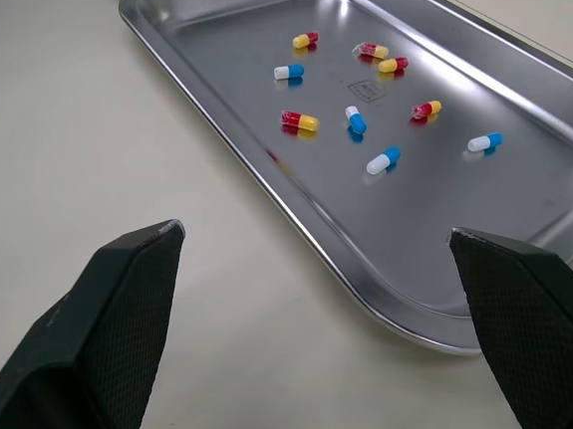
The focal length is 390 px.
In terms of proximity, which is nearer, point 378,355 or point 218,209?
point 378,355

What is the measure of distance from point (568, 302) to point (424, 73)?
22.9 centimetres

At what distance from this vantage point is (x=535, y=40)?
0.299 meters

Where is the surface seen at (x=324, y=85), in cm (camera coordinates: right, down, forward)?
(2.4, -8.1, 24.3)

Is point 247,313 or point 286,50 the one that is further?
point 286,50

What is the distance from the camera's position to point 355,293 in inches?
5.21

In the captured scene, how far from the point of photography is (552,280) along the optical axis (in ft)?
0.223

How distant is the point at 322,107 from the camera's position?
22.8 centimetres

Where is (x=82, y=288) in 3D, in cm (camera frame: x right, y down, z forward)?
(-3.4, 1.2, 6.5)

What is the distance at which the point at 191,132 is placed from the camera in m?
0.208

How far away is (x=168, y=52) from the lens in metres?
0.215

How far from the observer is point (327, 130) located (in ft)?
0.705

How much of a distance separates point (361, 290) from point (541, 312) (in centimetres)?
6.9

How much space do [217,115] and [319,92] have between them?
80 millimetres

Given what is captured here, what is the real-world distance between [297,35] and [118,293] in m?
0.259

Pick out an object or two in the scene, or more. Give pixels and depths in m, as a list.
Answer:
- tray [269, 173]: 0.163 m

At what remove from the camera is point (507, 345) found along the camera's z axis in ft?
0.252
